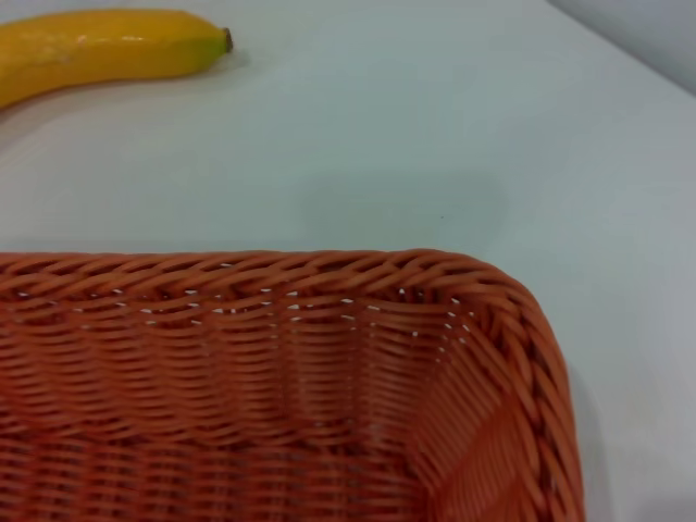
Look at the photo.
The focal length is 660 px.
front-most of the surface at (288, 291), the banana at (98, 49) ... the surface at (288, 291)
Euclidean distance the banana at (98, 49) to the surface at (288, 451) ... 0.240 m
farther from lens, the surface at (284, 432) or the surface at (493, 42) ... the surface at (493, 42)
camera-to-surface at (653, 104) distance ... 0.356 m
